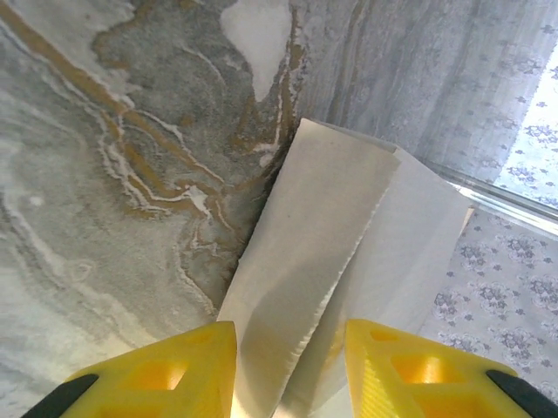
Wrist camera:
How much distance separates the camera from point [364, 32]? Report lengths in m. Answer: 0.099 metres
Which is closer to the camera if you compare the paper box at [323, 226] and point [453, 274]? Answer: the paper box at [323, 226]
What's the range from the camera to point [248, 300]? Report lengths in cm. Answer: 9.5 centimetres
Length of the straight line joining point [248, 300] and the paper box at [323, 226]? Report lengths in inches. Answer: 1.2 inches
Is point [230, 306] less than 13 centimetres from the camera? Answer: yes
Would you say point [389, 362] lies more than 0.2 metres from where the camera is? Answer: no
